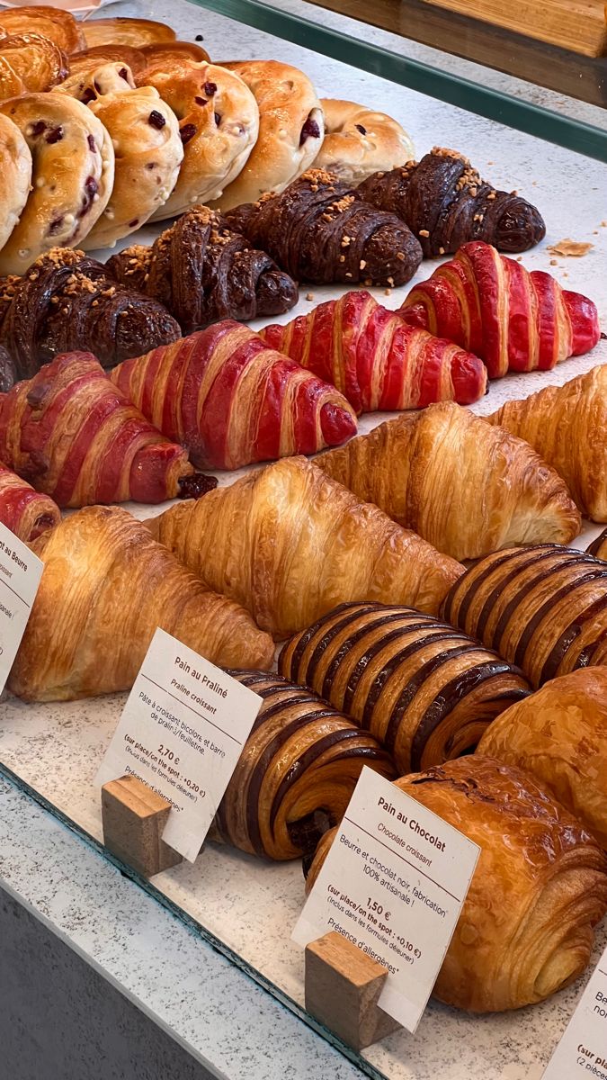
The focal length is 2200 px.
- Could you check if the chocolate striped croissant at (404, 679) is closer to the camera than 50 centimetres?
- no
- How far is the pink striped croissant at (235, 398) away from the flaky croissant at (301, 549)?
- 15.0 centimetres
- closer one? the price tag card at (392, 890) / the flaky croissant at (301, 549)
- the price tag card
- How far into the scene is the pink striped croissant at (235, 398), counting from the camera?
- 109.1 centimetres
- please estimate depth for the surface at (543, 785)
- 82.6 centimetres
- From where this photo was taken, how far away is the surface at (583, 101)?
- 94.1 centimetres
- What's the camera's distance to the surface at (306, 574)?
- 96.7 centimetres
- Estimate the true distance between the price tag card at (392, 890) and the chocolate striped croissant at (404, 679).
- 12.1 centimetres
